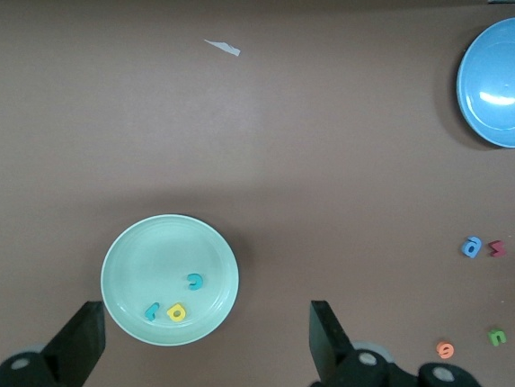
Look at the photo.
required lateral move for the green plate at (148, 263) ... Left
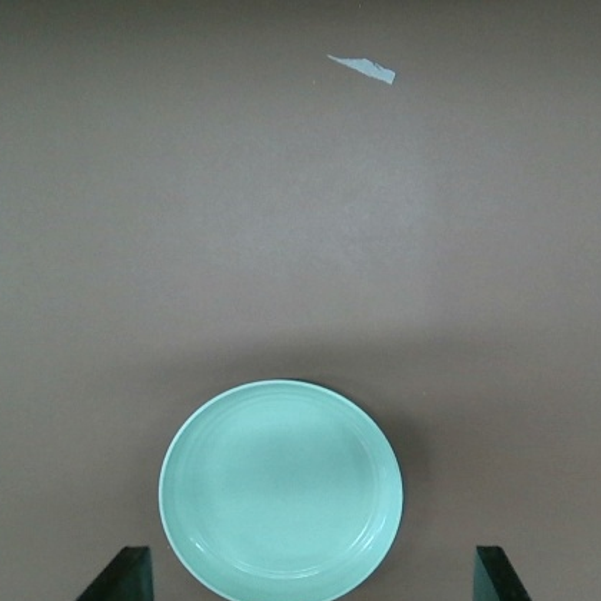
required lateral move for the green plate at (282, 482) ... Left
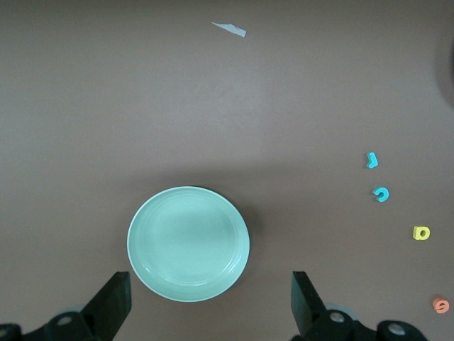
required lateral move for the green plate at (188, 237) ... Left
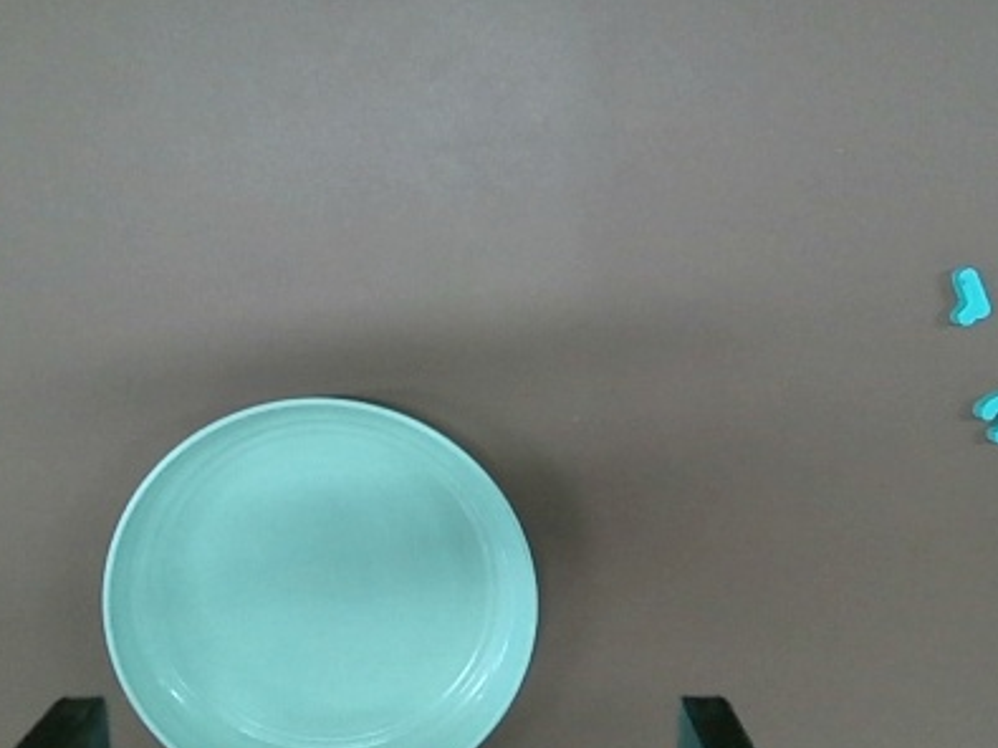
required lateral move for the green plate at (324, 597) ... Left
